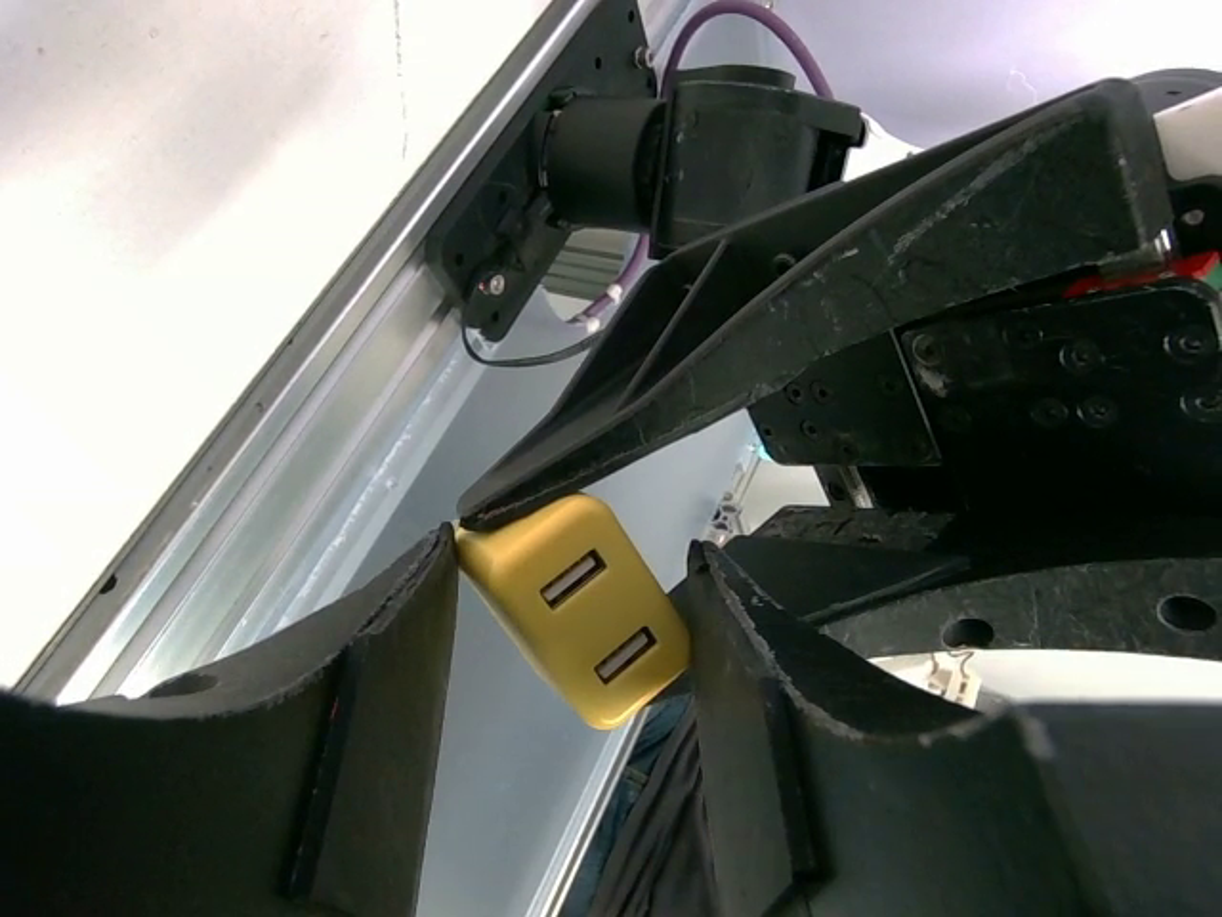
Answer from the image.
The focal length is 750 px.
1. Set the gripper width for the yellow plug at pixel x=566, y=583: how wide is it? Measure in mm.
~27 mm
2. From end to end, how long is the yellow plug at pixel x=566, y=583? Measure in mm.
~43 mm
3. What's the camera's distance to the yellow plug at pixel x=566, y=583? Measure in mm.
~134 mm
